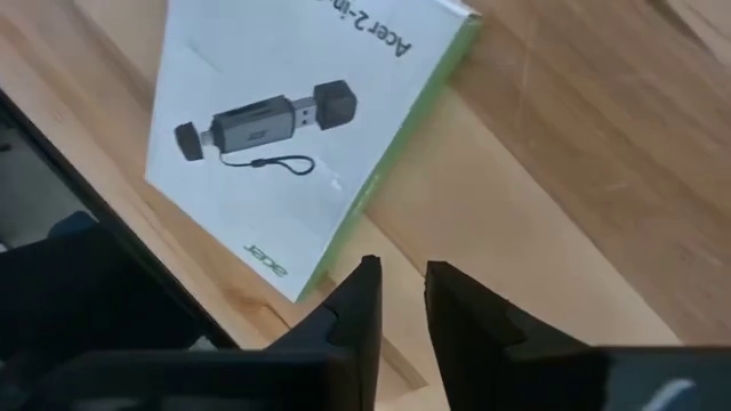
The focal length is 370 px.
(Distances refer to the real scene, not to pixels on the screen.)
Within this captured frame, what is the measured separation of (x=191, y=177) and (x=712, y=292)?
7.17 inches

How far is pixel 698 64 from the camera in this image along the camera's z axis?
3.10 inches

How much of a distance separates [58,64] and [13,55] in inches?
1.48

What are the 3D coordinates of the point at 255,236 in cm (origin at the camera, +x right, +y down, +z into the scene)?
(-5.0, 1.3, 15.6)

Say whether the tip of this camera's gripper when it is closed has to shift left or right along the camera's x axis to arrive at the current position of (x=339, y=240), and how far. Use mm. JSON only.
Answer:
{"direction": "left", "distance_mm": 23}

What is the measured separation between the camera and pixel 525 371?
0.165ft

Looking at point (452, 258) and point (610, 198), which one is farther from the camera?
point (452, 258)

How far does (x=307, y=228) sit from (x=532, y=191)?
80mm

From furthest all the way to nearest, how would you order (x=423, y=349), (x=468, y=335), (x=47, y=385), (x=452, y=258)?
(x=423, y=349)
(x=452, y=258)
(x=468, y=335)
(x=47, y=385)

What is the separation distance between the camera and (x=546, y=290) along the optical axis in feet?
0.380

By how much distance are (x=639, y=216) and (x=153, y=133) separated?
179mm

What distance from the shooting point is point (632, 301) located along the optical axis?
0.347 ft

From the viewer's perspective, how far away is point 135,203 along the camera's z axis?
197 mm

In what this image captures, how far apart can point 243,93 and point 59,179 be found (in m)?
0.175

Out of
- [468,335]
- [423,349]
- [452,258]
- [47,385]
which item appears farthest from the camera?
[423,349]

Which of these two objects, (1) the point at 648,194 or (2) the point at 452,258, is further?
(2) the point at 452,258

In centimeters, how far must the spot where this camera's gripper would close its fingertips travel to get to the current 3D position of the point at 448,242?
2.2

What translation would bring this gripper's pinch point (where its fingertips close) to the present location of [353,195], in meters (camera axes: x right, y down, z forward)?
(-0.017, -0.022, 0.017)

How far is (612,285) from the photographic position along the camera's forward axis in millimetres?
106

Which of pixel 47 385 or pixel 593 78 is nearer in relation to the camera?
pixel 47 385

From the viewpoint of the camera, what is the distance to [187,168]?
0.158 meters

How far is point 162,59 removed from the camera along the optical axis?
13.9 centimetres

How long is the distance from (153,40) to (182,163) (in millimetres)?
49

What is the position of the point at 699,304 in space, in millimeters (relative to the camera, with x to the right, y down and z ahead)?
(88, 26, 98)

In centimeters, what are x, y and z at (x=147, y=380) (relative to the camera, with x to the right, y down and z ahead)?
(-2.2, 1.7, 3.5)

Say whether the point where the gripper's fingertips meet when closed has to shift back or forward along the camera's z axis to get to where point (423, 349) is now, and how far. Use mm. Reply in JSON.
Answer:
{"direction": "forward", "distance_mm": 41}

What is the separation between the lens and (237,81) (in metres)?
0.127
